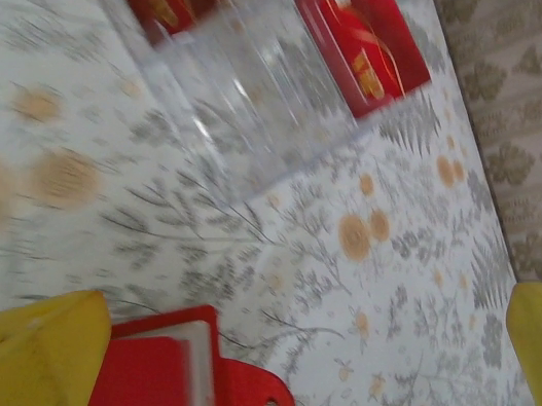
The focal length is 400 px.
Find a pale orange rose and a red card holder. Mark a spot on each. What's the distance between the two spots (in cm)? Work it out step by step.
Pale orange rose: at (354, 235), depth ≈ 33.4 cm
Red card holder: at (242, 384), depth ≈ 20.7 cm
Difference across the image ≈ 9.3 cm
Depth difference = 33.4 - 20.7 = 12.7 cm
Straight-line distance = sqrt(difference across the image^2 + depth difference^2) = sqrt(9.3^2 + 12.7^2) = 15.7 cm
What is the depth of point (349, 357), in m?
0.291
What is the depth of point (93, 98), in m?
0.211
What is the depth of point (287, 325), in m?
0.260
